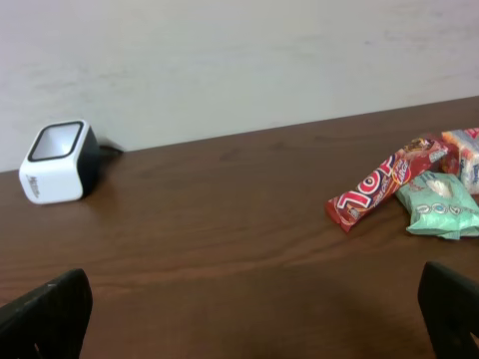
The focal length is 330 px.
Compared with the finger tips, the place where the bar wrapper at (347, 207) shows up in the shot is higher.
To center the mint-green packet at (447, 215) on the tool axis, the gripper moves 19.0 centimetres to the right and 9.0 centimetres down.
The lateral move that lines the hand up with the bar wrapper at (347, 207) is 10.2 centimetres to the right.
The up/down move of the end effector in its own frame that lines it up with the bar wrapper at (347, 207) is 9.7 centimetres down.
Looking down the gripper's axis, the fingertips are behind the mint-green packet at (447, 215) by 19.5 centimetres.
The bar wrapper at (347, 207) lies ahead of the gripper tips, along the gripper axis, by 22.3 centimetres.
